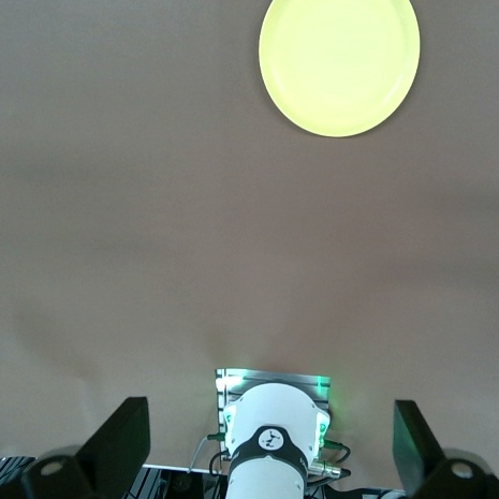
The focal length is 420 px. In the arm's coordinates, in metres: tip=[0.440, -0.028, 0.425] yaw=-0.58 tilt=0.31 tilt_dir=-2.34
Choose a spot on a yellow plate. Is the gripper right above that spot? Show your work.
Yellow plate: pixel (339, 59)
Spot straight below the gripper: (310, 173)
Gap right in the image ≈ 0.035 m
Gap up in the image ≈ 0.136 m
Image right, in the arm's axes = (cos(yaw), sin(yaw)) = (cos(-0.58), sin(-0.58)) = (0.836, -0.548)
Image up, in the arm's axes = (-sin(yaw), cos(yaw)) = (0.548, 0.836)
Move = gap right * image right + gap up * image up = 0.035 * (0.836, -0.548) + 0.136 * (0.548, 0.836) = (0.104, 0.095) m
Goal = tip + move = (0.440, -0.028) + (0.104, 0.095) = (0.544, 0.067) m
Distance to move = sqrt(0.104^2 + 0.095^2) = 0.141 m
Lined up (within 0.02 m)? 0.141 >= 0.02, so no
